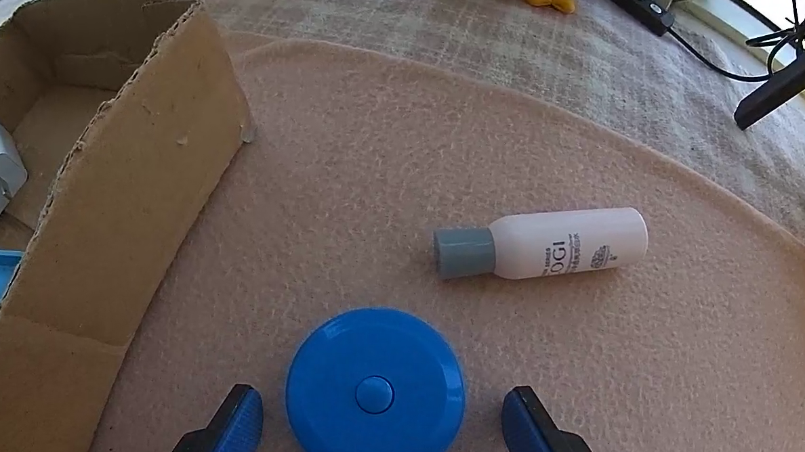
1. After a 180-degree roll of the camera about its lens axis, is the small white bottle @ <542, 243> pictured to the left or right of the round blue disc?
left
2. If the goal is to get the small white bottle @ <542, 243> farther from the photo's vertical midline, should I tap its left or right side?
left
3. Counting pixel rows from the top of the image, which of the round blue disc or the small white bottle @ <542, 243> has the higher row index?
the round blue disc
